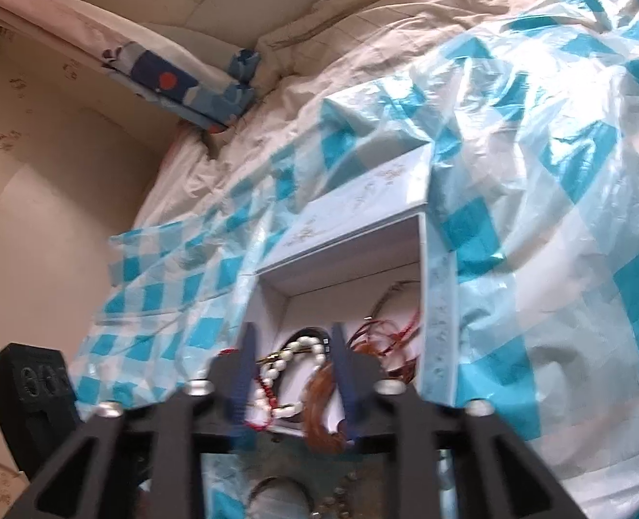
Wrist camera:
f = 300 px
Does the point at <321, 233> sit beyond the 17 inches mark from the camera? No
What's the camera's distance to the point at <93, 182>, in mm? 833 millimetres
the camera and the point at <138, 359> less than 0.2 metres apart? No
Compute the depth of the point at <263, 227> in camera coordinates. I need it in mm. 432 millimetres
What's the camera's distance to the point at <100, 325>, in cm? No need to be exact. 52 centimetres
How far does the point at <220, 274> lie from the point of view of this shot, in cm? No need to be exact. 45 centimetres
